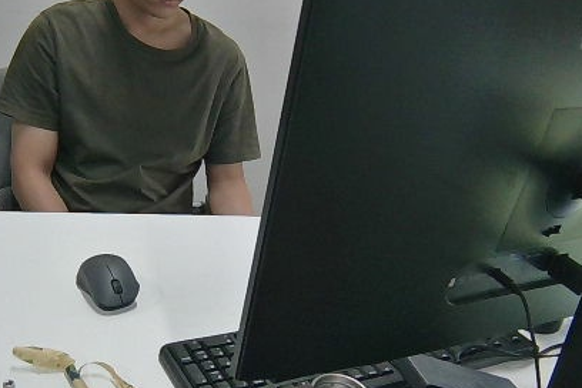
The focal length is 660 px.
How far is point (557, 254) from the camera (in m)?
0.563
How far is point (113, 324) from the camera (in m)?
0.785
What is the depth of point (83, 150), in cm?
126.2
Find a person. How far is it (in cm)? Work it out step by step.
Position in the image: (133, 101)
Opposite edges: (9, 64), (246, 64)
Size in pixels = 246 - 9 = 237 px
True size ~ 46.1 cm
Distance = focal length * true size / size in pixels = 660 * 46.1 / 237 = 128.4 cm
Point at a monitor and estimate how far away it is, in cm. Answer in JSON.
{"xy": [468, 156], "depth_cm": 45.8}
